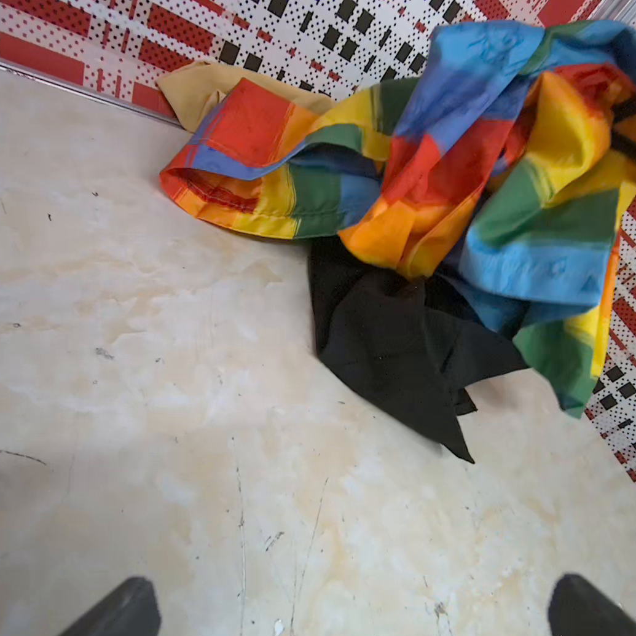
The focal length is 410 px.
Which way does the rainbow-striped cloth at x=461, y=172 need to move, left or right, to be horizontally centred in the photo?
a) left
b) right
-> a
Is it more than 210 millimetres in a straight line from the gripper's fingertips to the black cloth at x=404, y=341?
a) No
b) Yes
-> b
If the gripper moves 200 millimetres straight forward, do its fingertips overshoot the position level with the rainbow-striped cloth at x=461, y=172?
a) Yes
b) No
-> b
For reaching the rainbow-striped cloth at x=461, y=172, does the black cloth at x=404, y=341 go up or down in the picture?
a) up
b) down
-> a
